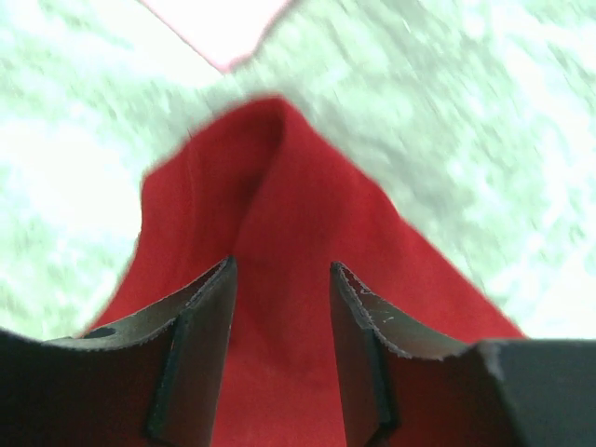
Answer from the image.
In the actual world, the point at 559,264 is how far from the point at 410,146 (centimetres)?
11.7 cm
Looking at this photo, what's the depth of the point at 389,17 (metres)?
0.145 m
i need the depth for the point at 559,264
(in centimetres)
20.0 cm
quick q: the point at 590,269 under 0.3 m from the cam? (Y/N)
Y
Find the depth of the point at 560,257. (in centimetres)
19.9 cm
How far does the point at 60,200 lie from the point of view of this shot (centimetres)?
14.1 cm
